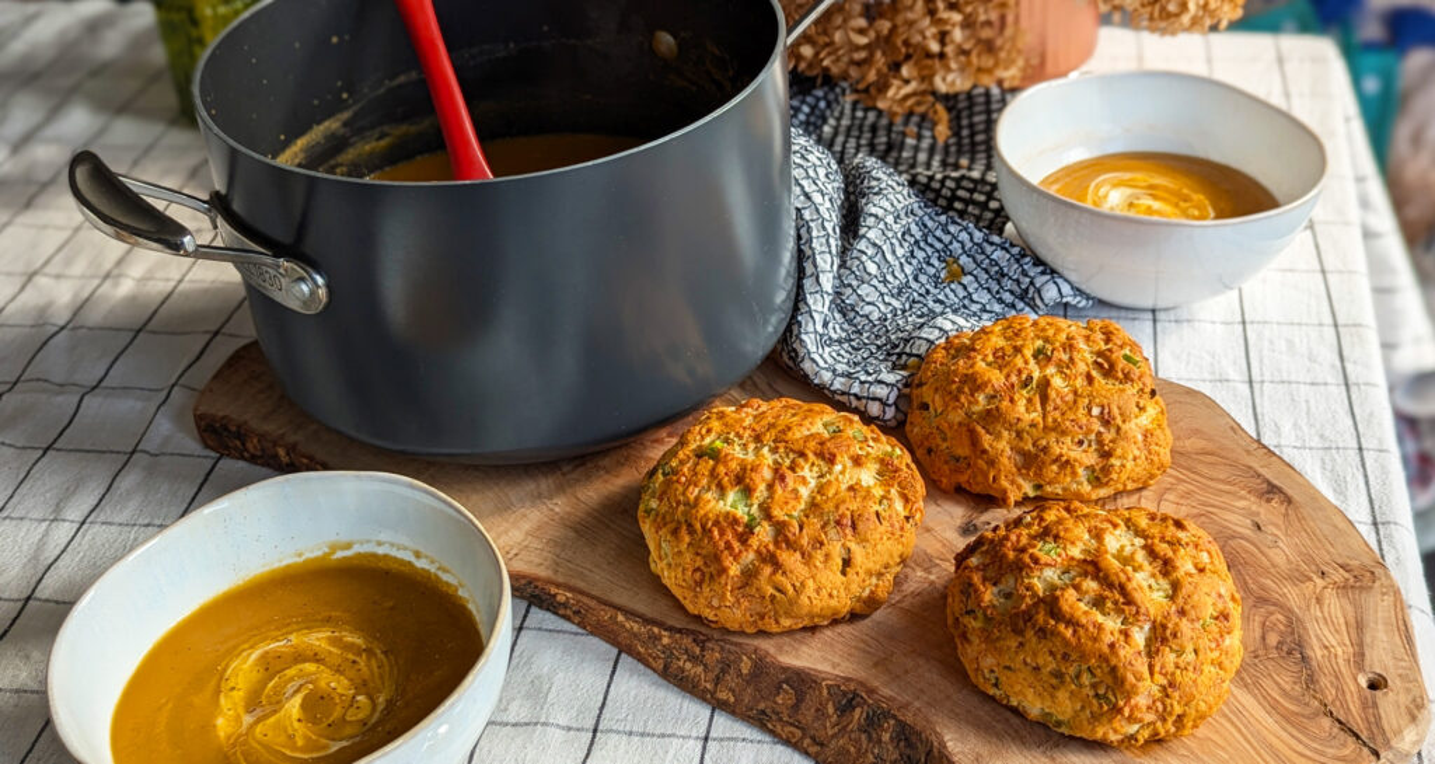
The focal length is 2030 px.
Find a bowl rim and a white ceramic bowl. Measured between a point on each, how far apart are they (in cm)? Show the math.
Bowl rim: at (1147, 219), depth ~ 97.6 cm
White ceramic bowl: at (1170, 129), depth ~ 108.0 cm
Offset across the image ~ 6.5 cm
Depth offset = 108.0 - 97.6 = 10.4 cm
Total distance = sqrt(offset across the image**2 + depth offset**2) = sqrt(6.5**2 + 10.4**2) = 12.3 cm
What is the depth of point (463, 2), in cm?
101.3
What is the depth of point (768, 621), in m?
0.840
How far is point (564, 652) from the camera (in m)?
0.888
